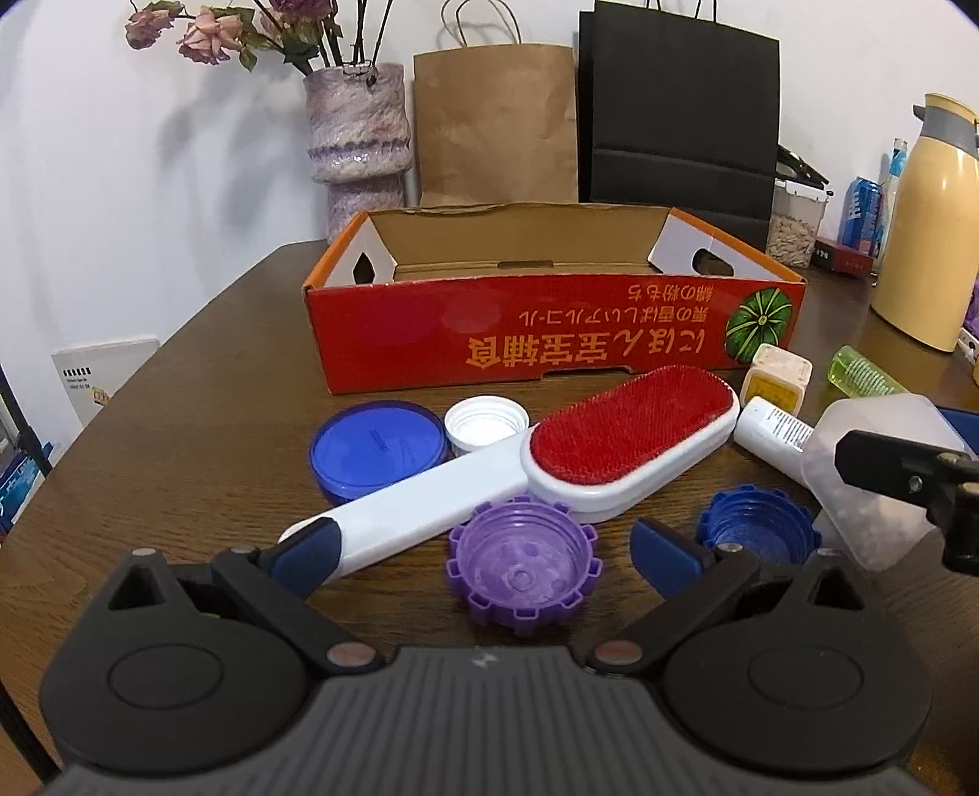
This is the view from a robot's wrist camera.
In the real world, how wide is the purple toothed cap at [524, 573]? No need to be exact.
=> 2 inches
